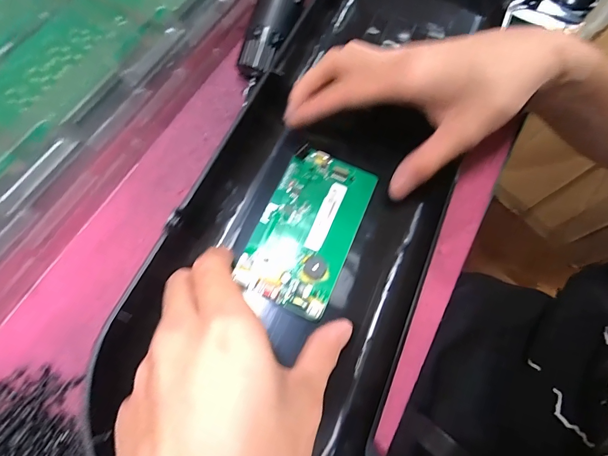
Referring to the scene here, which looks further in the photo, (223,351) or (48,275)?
(48,275)

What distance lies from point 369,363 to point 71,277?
189 mm

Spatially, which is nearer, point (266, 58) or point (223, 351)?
point (223, 351)

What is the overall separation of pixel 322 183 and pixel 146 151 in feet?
0.42

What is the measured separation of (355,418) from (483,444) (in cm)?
21.1

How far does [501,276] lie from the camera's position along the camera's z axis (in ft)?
2.70

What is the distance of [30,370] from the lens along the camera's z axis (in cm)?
20.8

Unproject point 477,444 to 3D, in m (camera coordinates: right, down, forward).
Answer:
(0.161, 0.201, 0.351)

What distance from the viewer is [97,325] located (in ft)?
0.72

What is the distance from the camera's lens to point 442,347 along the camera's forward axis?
16.49 inches

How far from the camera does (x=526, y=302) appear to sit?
43.5 cm

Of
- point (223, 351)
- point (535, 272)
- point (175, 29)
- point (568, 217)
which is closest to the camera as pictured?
point (223, 351)

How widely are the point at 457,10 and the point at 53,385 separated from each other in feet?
1.38

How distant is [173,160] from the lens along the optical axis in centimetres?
26.4

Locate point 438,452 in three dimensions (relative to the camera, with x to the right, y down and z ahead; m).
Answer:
(0.128, 0.215, 0.361)

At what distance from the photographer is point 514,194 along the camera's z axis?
20.37 inches

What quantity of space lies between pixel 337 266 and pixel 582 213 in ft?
1.29

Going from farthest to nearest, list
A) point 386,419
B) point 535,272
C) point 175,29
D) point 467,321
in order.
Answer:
point 535,272 > point 467,321 > point 175,29 > point 386,419

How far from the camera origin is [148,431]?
0.449ft

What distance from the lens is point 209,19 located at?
0.28m

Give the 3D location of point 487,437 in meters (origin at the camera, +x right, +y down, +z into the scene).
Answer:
(0.170, 0.194, 0.350)

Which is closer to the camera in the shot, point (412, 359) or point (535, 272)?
point (412, 359)

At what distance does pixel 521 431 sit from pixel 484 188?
0.23 meters
